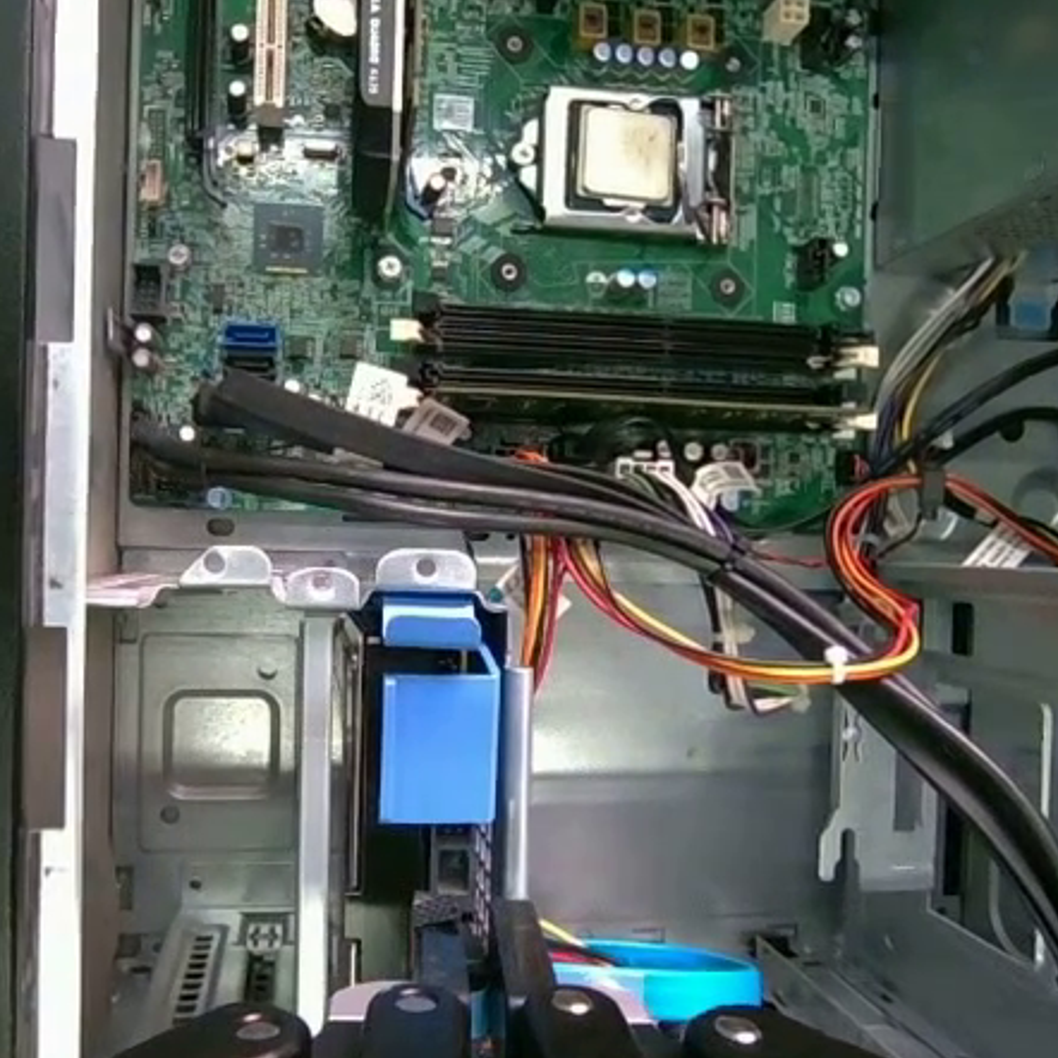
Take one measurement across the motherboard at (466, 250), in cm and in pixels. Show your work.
True span ≈ 24.4 cm
Endpoints: (130, 250), (865, 250)
Span in the image = 865 - 130 = 735 px
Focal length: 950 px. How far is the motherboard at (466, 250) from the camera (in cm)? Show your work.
Distance from the camera = focal length · true span / span in the image = 950 · 24.4 / 735 = 31.5 cm
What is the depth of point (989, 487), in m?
0.34
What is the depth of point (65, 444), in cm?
14.7
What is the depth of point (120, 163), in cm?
28.6
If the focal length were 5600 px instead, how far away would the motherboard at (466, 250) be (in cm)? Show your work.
Distance from the camera = focal length · true span / span in the image = 5600 · 24.4 / 735 = 185.9 cm
